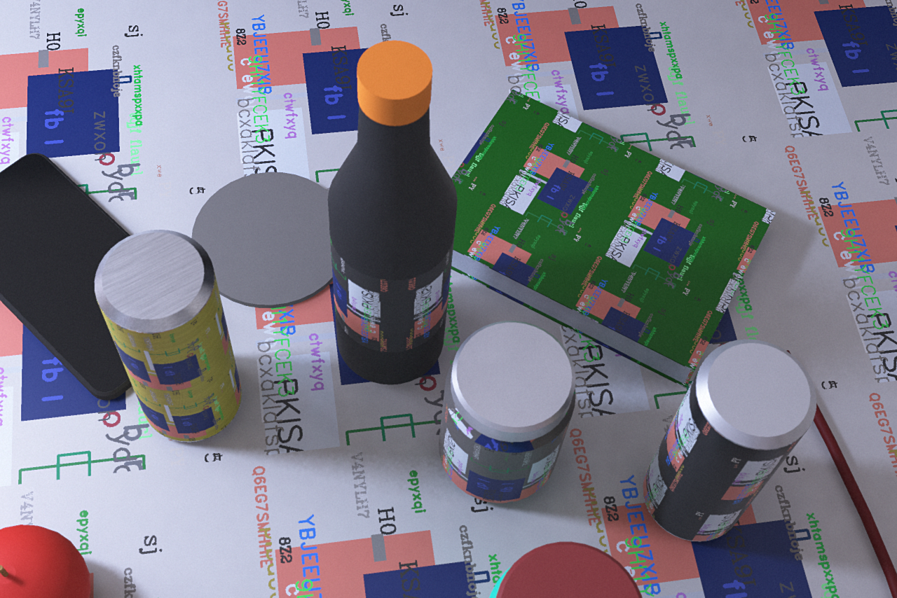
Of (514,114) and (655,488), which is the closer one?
(655,488)

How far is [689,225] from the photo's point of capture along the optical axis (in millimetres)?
710

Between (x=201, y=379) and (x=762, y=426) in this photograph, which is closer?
(x=762, y=426)

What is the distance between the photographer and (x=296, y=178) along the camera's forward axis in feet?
2.413

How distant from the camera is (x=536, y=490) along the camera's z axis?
643 millimetres

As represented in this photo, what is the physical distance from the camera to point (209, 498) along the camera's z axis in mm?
641

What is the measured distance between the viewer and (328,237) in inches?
28.21

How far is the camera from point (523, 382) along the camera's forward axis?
57.6 cm

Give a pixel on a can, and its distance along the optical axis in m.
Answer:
[728,438], 0.530 m

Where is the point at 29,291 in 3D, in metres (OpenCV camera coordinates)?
(-0.233, -0.004, 0.685)

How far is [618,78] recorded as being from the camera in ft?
2.590

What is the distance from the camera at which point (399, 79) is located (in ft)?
1.600

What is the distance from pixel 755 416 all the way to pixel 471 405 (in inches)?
5.02

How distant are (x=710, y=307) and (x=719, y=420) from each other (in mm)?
164

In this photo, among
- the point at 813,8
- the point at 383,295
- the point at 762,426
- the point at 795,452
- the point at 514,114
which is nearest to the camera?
the point at 762,426

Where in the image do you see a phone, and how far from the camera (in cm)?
[59, 269], 69.3 cm

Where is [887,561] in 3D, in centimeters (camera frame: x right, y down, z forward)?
(22.6, 13.5, 63.6)

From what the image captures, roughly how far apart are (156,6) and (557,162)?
28.5cm

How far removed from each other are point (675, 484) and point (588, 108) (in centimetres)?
27.7
